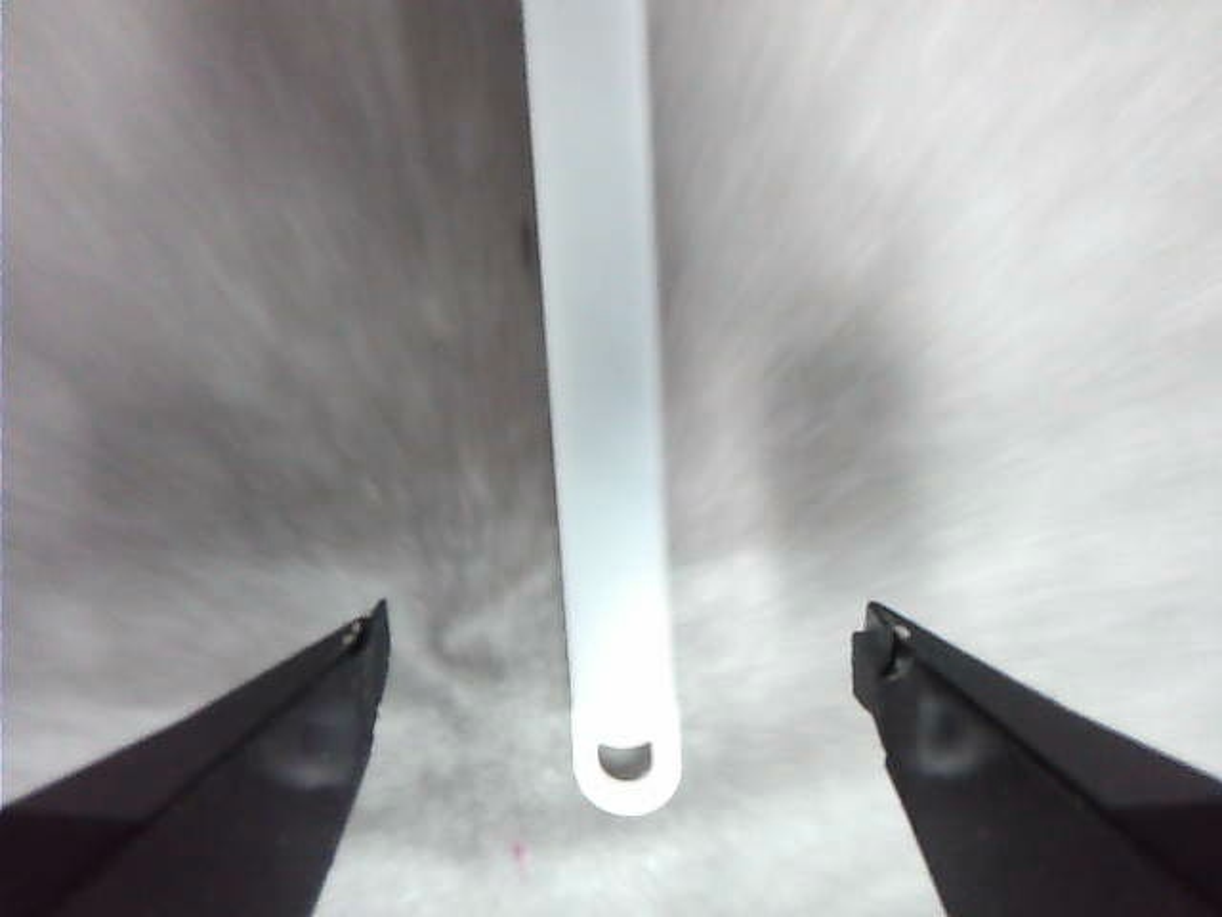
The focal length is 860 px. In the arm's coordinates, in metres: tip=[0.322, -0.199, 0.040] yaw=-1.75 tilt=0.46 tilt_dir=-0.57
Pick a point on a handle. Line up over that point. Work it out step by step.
Handle: pixel (602, 383)
Spot straight below the gripper: (601, 616)
Gap right in the image ≈ 0.000 m
Gap up in the image ≈ 0.042 m
Image right, in the arm's axes = (cos(yaw), sin(yaw)) = (cos(-1.75), sin(-1.75)) = (-0.178, -0.984)
Image up, in the arm's axes = (-sin(yaw), cos(yaw)) = (0.984, -0.178)
Move = gap right · image right + gap up · image up = 0.000 · (-0.178, -0.984) + 0.042 · (0.984, -0.178) = (0.041, -0.007) m
Target = tip + move = (0.322, -0.199) + (0.041, -0.007) = (0.363, -0.206) m
Length of the move = √(0.041² + (-0.007)²) = 0.042 m
Lined up before the move (within 0.02 m)? 0.042 ≥ 0.02, so no
